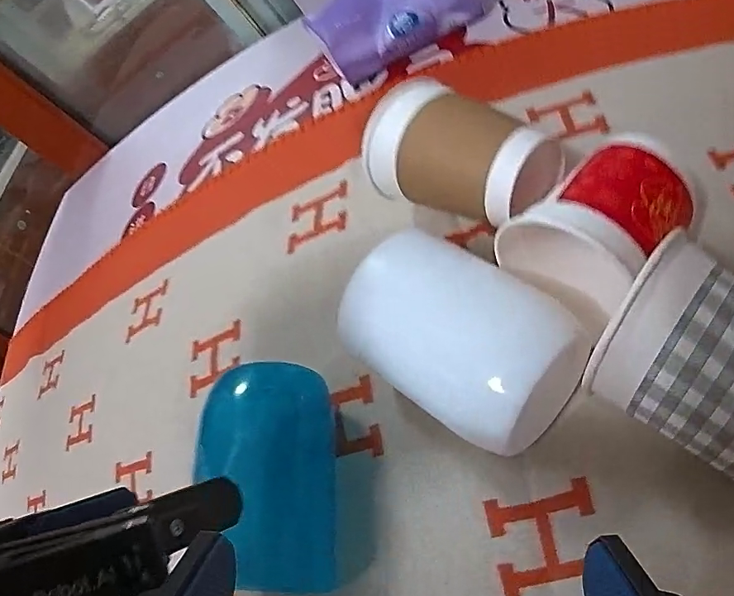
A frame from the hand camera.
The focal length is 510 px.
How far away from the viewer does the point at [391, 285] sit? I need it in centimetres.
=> 21.1cm
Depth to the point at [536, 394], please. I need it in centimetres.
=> 17.3cm
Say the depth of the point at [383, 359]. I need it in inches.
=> 8.4in
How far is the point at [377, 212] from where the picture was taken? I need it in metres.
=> 0.327m
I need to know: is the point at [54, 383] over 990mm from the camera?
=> No
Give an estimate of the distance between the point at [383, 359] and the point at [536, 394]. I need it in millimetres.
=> 68mm
